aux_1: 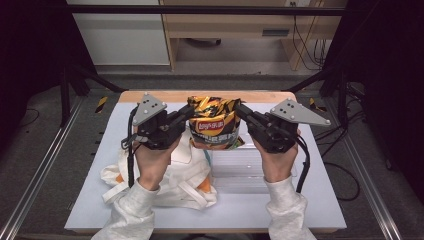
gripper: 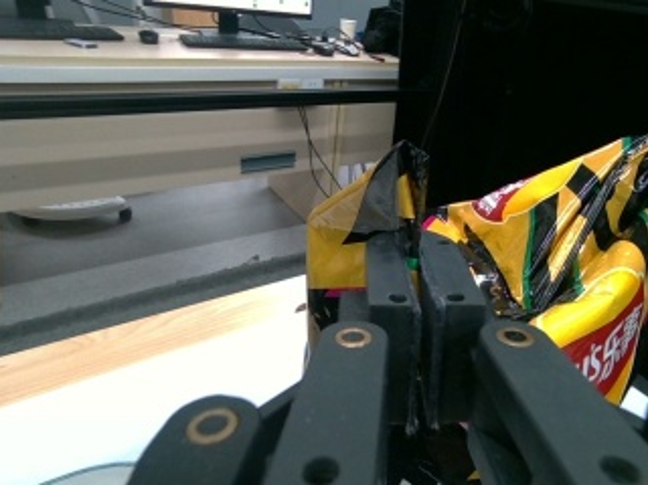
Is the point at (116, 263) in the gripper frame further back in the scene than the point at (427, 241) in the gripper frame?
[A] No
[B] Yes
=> B
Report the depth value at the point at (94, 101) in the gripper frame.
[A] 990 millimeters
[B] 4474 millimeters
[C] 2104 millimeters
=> A
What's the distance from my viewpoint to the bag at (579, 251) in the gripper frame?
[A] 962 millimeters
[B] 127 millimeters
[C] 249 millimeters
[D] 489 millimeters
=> B
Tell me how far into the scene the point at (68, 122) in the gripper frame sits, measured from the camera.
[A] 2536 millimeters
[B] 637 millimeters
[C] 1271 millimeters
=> C
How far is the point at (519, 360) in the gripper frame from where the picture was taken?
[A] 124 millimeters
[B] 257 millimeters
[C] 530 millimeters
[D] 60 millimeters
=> D
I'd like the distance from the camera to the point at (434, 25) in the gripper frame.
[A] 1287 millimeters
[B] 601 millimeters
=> A
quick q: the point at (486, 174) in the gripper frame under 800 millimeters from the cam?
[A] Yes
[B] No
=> B
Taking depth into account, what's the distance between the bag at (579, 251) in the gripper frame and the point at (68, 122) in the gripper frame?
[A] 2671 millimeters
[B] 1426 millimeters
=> B
